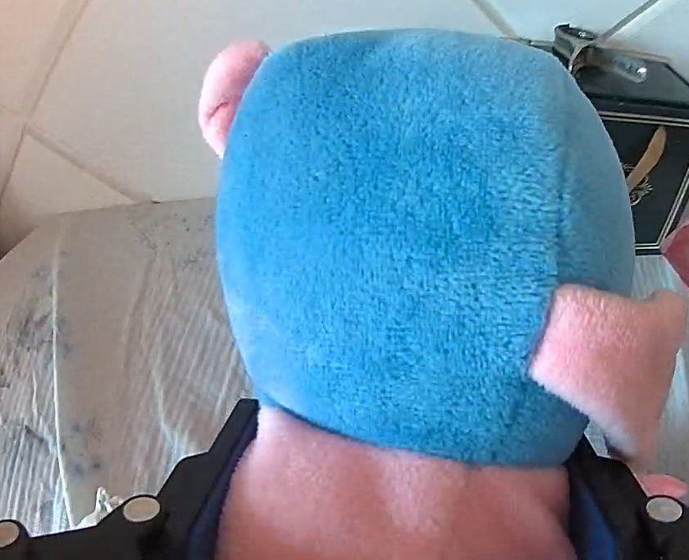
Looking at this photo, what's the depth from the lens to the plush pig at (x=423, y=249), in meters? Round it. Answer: 0.08
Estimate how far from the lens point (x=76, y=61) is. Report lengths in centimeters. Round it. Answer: 49
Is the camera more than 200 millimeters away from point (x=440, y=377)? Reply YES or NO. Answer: NO
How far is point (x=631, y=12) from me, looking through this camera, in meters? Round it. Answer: 0.42
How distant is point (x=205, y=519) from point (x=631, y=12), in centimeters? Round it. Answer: 58
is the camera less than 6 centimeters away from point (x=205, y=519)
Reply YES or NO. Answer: NO
